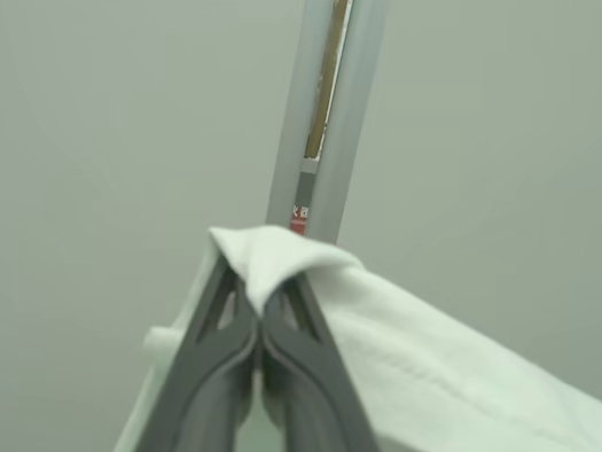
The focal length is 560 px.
Operator: in the picture how much farther away point column 547, row 148 is than point column 41, row 439
Robot: 5.5 inches
Operator: For this image, determine the depth of point column 229, row 121.
Robot: 23.8 inches
Operator: Estimate the distance from the camera to point column 522, row 18.
Robot: 27.1 inches
Operator: how far away is point column 229, row 121 from point column 149, row 73
Robot: 3.8 inches
Operator: the depth at point column 377, row 77?
Robot: 25.3 inches
